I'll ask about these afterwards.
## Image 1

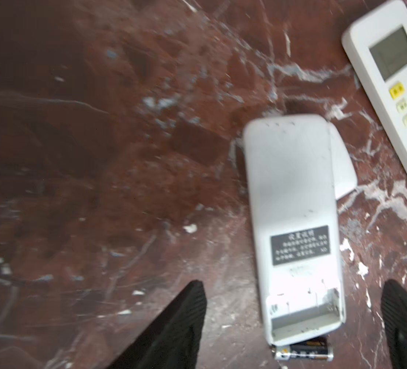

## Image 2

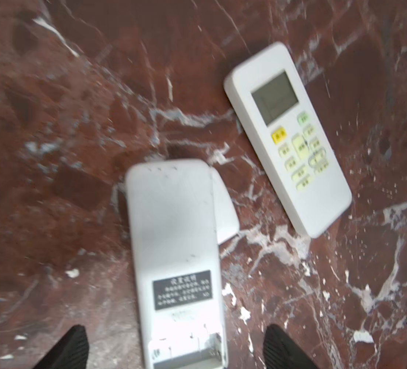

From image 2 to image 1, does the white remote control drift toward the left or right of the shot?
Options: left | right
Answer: right
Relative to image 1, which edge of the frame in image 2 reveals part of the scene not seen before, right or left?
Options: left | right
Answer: right
